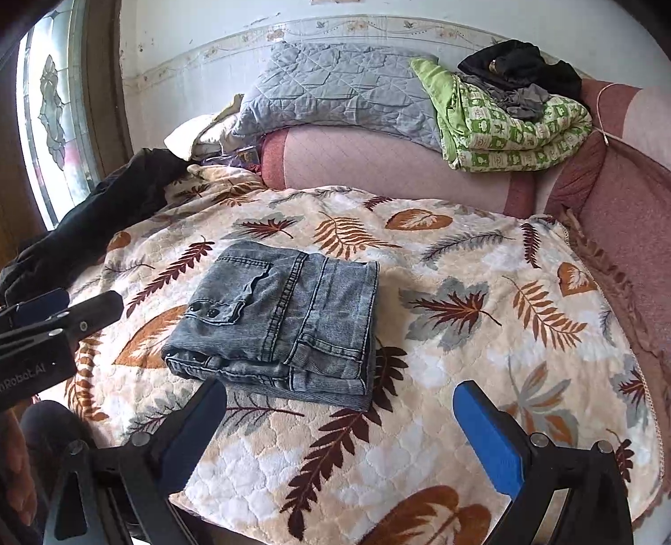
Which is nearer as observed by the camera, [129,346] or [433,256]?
[129,346]

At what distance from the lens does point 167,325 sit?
0.326 meters

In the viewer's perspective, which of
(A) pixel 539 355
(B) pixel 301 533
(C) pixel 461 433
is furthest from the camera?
(A) pixel 539 355

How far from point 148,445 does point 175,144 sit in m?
0.993

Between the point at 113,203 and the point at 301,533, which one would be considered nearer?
the point at 301,533

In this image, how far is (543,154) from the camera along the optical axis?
50.3 cm

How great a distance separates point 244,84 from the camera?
849 mm

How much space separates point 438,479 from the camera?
0.177 m

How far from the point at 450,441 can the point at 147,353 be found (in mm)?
369

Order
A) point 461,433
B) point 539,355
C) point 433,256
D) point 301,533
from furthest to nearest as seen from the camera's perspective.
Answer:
1. point 433,256
2. point 539,355
3. point 461,433
4. point 301,533

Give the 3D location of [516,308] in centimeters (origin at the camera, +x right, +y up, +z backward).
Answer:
(27.8, -4.8, -35.2)

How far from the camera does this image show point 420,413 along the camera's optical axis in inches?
9.25

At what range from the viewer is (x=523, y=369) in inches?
10.33

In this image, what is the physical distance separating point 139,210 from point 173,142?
322mm

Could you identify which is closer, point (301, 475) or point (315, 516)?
point (315, 516)

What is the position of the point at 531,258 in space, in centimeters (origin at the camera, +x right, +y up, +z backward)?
(40.0, 3.9, -45.8)

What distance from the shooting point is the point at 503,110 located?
483 mm

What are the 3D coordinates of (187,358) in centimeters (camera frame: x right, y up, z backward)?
(-14.7, -8.2, -23.3)

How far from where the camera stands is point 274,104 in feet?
2.120

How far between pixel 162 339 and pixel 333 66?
2.616ft

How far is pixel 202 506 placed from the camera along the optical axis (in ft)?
0.532

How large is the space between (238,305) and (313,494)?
206 millimetres

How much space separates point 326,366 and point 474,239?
1.337ft
